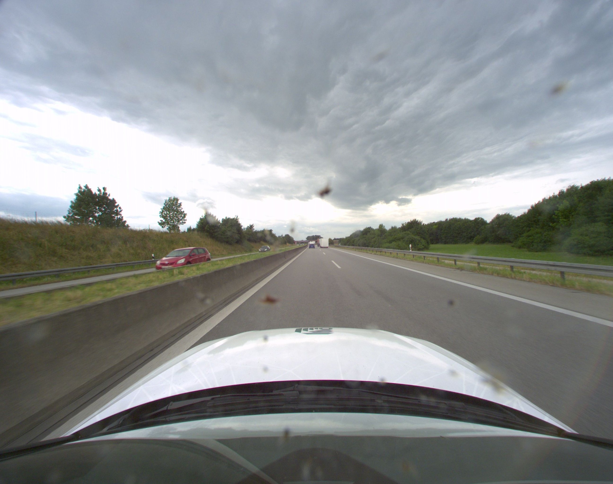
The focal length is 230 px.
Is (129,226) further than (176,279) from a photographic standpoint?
Yes

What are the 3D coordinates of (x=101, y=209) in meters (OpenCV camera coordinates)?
(-28.34, -4.13, 31.01)

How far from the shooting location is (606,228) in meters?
34.3

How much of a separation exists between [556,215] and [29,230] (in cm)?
8506

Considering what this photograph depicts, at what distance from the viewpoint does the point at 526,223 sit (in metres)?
64.7

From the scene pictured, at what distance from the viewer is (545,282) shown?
780 centimetres

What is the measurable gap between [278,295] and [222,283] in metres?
1.61

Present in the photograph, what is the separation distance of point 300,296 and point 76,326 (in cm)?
462

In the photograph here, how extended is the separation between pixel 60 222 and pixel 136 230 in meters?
10.0

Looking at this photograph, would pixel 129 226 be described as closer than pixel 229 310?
No

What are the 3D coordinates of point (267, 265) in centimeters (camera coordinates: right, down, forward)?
(-237, 136, 1253)

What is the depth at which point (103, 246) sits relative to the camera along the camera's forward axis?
24.3m

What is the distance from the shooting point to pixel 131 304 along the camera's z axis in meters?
3.29

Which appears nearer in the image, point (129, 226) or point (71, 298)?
point (71, 298)

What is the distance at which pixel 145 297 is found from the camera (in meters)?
3.62

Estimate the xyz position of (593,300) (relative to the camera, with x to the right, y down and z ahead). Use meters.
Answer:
(6.86, 1.43, 5.57)

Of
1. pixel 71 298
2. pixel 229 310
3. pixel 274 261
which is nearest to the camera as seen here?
pixel 71 298

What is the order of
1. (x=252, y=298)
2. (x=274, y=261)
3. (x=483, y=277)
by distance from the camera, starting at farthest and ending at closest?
(x=274, y=261) > (x=483, y=277) > (x=252, y=298)

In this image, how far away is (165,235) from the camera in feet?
120

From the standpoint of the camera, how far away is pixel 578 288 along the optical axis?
271 inches

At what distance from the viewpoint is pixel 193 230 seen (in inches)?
2284

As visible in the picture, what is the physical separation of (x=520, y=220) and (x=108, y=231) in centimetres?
9722

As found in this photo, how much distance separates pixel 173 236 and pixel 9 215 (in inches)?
839
